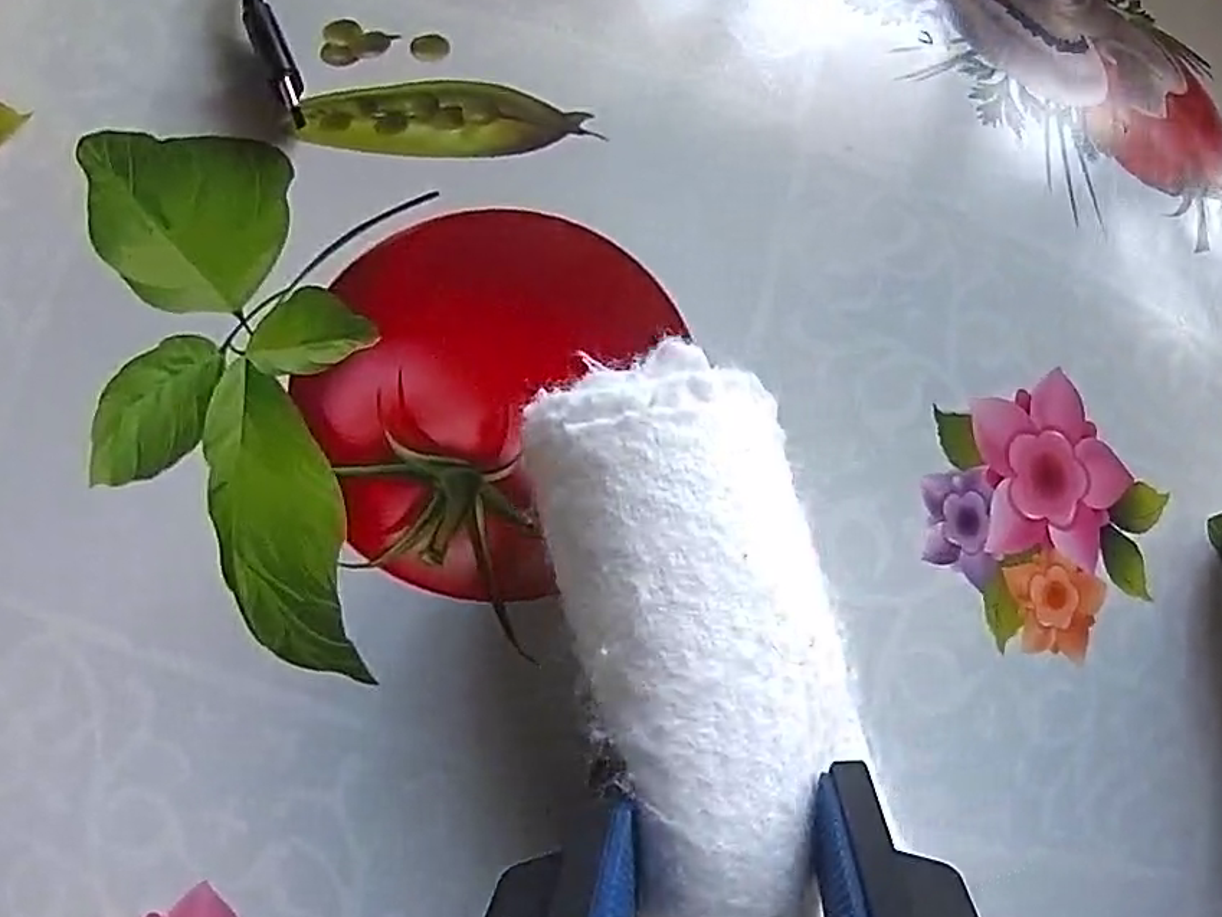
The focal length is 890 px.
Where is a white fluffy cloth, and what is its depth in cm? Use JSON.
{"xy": [665, 498], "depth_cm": 10.8}
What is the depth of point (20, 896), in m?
0.105
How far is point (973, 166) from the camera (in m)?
0.173
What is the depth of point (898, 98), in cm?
17.0
